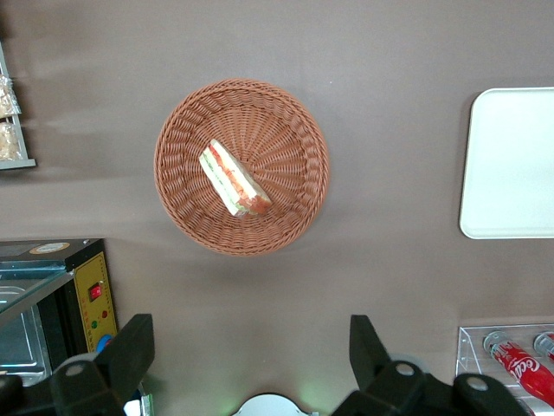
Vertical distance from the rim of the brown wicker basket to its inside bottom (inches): 1.7
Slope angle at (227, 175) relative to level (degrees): 41
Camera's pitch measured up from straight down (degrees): 12
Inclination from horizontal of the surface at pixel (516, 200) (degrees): 1
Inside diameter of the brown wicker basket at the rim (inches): 10.9
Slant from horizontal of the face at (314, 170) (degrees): 58
